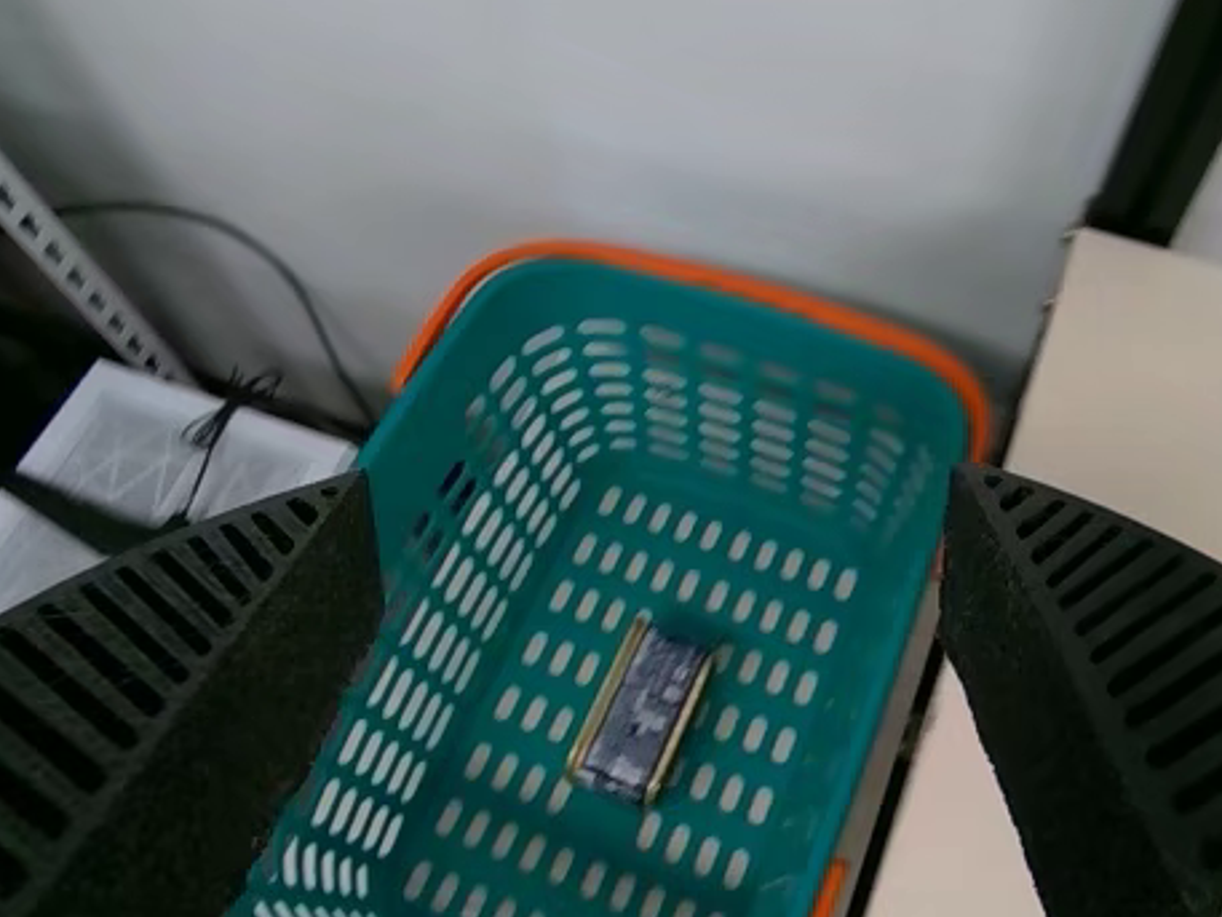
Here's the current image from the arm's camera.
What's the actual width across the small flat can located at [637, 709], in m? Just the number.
0.052
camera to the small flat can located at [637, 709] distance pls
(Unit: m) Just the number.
0.584
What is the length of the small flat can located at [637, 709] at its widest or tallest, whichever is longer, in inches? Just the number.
3.7
